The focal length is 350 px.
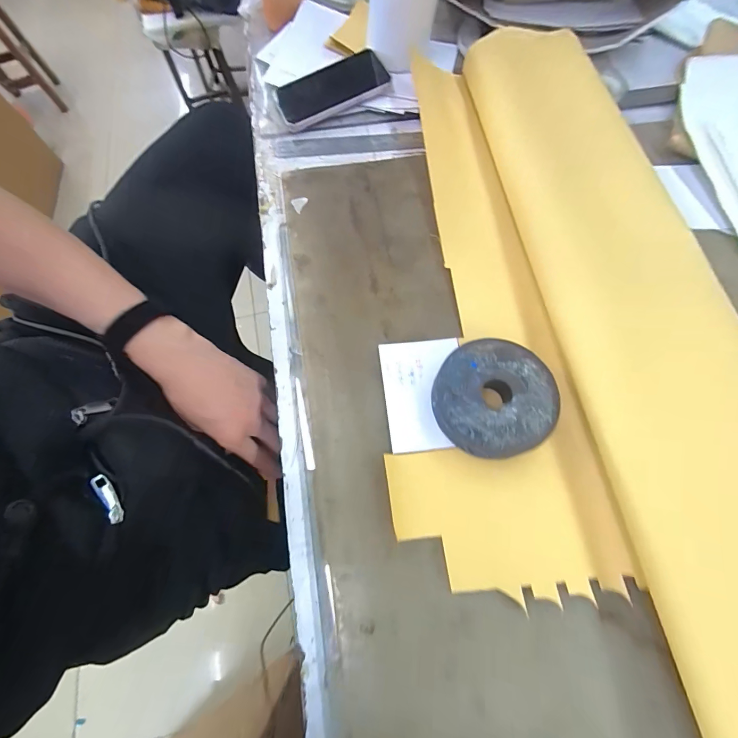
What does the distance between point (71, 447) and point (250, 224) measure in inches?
16.31

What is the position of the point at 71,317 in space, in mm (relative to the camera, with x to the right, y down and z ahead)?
(-279, -48, 329)

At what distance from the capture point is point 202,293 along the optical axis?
638mm

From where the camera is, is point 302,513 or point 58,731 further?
point 58,731

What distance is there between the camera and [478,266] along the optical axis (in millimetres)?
397

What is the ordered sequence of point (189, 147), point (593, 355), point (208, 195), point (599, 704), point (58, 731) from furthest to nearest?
point (58, 731) → point (208, 195) → point (189, 147) → point (593, 355) → point (599, 704)

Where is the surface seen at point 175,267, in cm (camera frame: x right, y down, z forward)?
(-33.4, -17.7, 60.8)

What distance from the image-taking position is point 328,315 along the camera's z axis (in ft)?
1.164

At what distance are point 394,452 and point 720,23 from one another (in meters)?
0.750

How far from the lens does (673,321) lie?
0.334 meters

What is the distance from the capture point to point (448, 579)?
0.882ft

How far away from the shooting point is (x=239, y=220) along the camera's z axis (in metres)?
0.568

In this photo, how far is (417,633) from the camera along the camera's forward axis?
0.256 meters

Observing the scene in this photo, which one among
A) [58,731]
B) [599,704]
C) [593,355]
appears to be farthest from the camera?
[58,731]

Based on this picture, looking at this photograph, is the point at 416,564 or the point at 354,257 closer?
the point at 416,564

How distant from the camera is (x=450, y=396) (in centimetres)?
29.3

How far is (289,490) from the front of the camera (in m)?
0.307

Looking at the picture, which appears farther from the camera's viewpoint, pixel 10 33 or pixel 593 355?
pixel 10 33

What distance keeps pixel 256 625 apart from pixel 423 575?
48.76 inches

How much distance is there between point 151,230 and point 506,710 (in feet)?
2.348

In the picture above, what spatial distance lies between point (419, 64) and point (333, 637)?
0.648 metres

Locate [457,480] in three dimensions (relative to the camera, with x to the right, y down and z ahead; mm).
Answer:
(75, 94, 297)

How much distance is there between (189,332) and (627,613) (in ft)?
1.426
